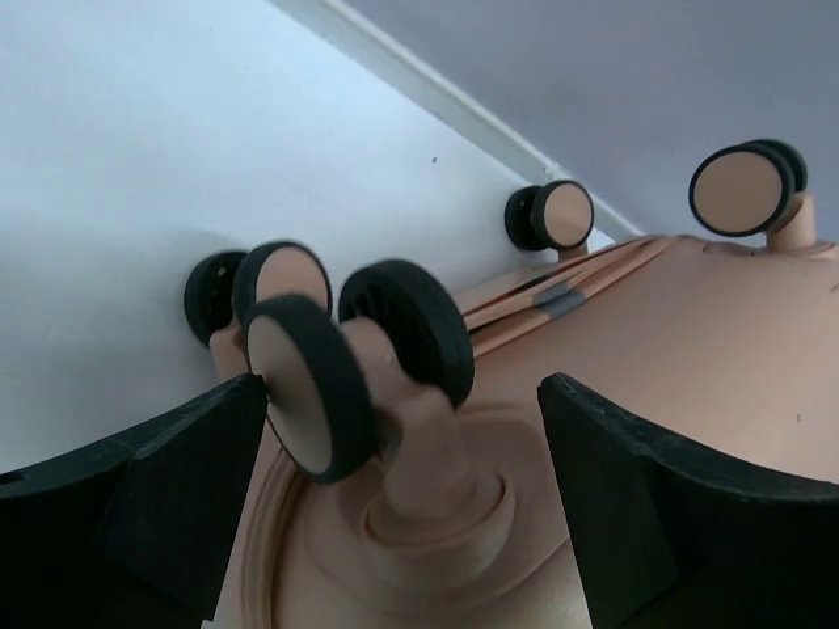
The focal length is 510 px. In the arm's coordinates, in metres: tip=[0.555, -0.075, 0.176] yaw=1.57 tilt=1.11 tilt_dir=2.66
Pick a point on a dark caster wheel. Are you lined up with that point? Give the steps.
Dark caster wheel: at (315, 383)
Going straight down, the gripper lands at: (404, 372)
Gap right in the image ≈ -0.029 m
Gap up in the image ≈ -0.001 m
Image right, in the arm's axes = (cos(yaw), sin(yaw)) = (cos(1.57), sin(1.57)) = (0.001, 1.000)
Image up, in the arm's axes = (-sin(yaw), cos(yaw)) = (-1.000, 0.001)
Move = gap right × image right + gap up × image up = -0.029 × (0.001, 1.000) + (-0.001) × (-1.000, 0.001) = (0.001, -0.029) m
New position = tip + move = (0.555, -0.075) + (0.001, -0.029) = (0.556, -0.104) m
Distance to move = √(0.001² + (-0.029)²) = 0.029 m
Lined up (within 0.02 m)? 0.029 ≥ 0.02, so no
